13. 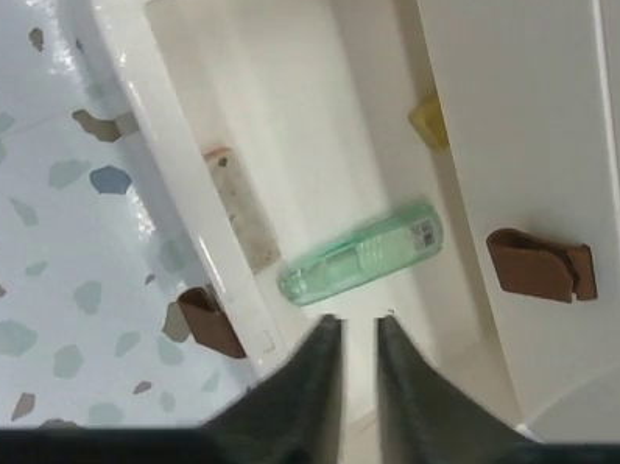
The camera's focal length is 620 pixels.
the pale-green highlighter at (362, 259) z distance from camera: 12.3 inches
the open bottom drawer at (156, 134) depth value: 7.4 inches
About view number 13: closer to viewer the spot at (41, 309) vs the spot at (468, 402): the spot at (468, 402)
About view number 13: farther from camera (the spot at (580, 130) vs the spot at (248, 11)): the spot at (248, 11)
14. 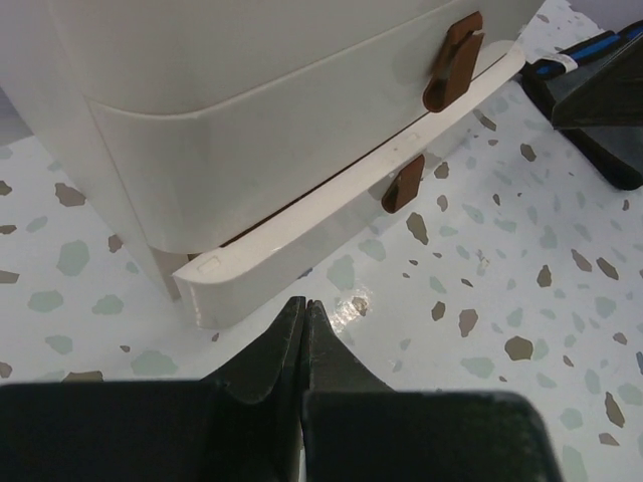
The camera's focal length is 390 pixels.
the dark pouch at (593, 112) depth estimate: 8.7 inches
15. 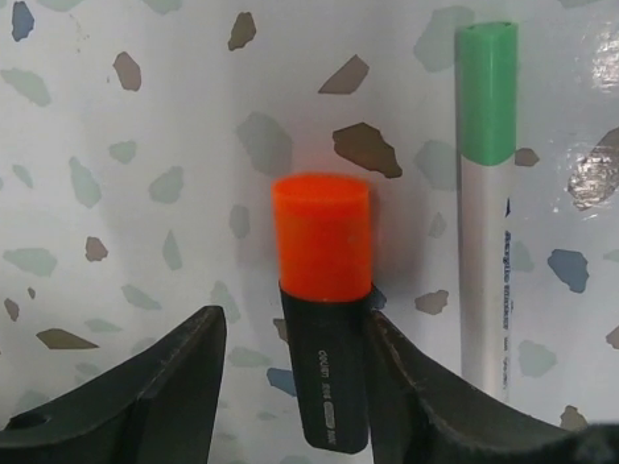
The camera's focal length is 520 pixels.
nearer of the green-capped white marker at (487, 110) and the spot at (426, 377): the spot at (426, 377)
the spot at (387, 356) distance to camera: 4.0 inches
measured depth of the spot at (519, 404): 6.7 inches
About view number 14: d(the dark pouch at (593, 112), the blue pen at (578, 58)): 9.3 inches
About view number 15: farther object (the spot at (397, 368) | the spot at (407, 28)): the spot at (407, 28)
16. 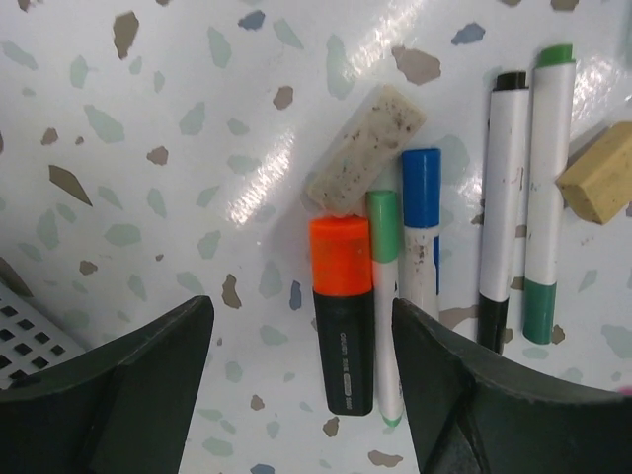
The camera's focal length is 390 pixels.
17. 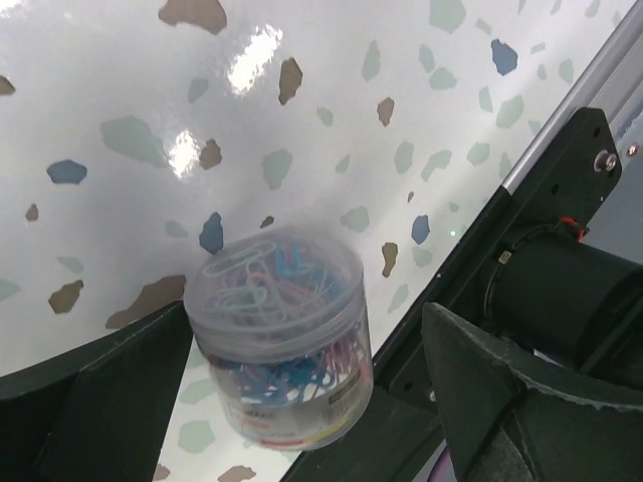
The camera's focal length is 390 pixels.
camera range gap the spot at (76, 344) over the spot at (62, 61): 1.2 inches
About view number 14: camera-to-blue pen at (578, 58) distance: 15.7 inches
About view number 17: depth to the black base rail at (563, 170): 8.7 inches
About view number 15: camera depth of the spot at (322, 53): 5.0 inches
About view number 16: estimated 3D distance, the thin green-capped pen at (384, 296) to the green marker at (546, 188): 3.1 inches
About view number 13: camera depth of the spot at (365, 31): 11.0 inches
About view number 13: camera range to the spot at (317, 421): 3.3 inches
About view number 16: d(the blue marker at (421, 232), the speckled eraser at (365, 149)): 1.6 inches
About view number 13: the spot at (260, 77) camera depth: 10.7 inches
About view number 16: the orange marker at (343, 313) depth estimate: 6.8 inches
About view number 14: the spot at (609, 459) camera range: 9.2 inches
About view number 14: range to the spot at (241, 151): 4.5 inches
